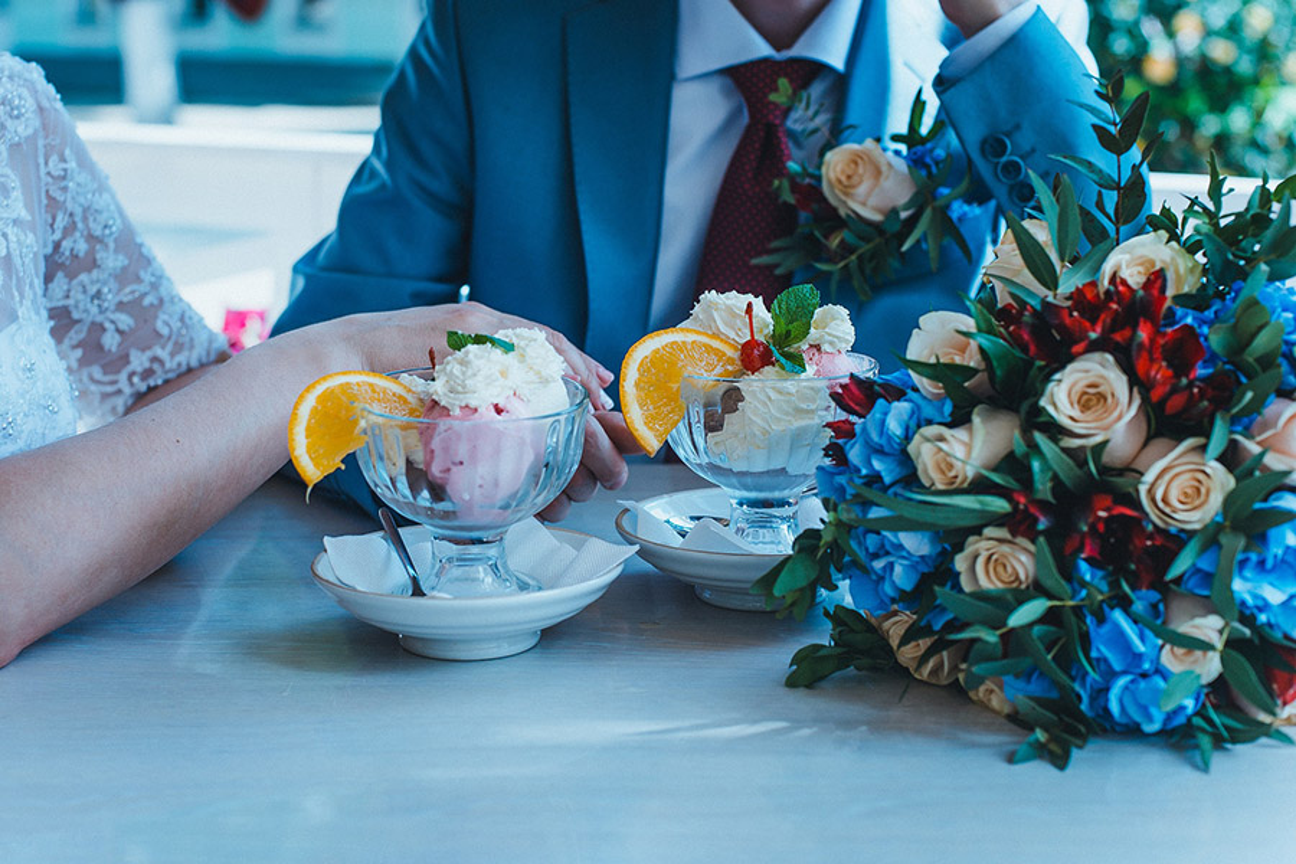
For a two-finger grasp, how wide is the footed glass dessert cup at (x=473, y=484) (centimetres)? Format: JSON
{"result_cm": 9.8}
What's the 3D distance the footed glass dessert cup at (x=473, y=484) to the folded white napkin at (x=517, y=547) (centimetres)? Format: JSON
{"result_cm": 10.2}
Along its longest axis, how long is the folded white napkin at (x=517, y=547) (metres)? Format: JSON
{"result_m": 0.161}
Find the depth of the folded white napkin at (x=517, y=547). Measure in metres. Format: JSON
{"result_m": 0.994}
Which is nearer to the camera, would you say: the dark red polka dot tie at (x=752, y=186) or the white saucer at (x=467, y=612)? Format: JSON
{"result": "white saucer"}
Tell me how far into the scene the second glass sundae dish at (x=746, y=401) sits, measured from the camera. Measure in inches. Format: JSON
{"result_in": 38.0}
